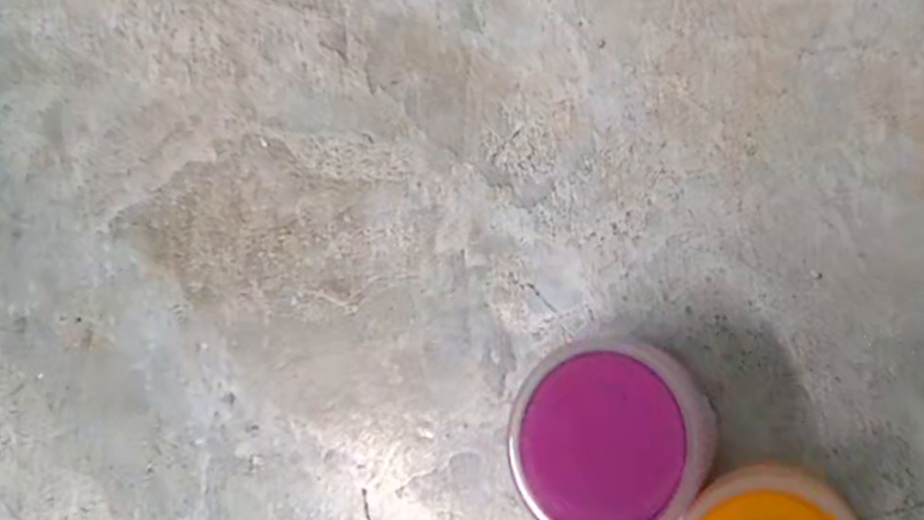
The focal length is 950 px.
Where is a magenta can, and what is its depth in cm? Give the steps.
Position in the image: (610, 444)
Edges: (507, 445), (714, 445)
Size in the image = 714 - 507 = 207 px
Physical size ≈ 3.5 cm
Depth = focal length · physical size / size in the image = 950 · 3.5 / 207 = 16.1 cm
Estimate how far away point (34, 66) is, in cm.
23.0
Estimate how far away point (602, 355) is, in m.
0.160
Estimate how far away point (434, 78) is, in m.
0.208
